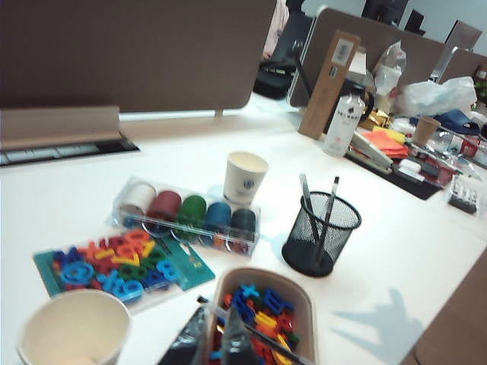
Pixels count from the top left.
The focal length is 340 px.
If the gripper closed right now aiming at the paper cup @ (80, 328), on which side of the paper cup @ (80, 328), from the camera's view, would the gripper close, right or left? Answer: right
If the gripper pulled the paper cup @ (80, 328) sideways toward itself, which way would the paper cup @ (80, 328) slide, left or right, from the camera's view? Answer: right
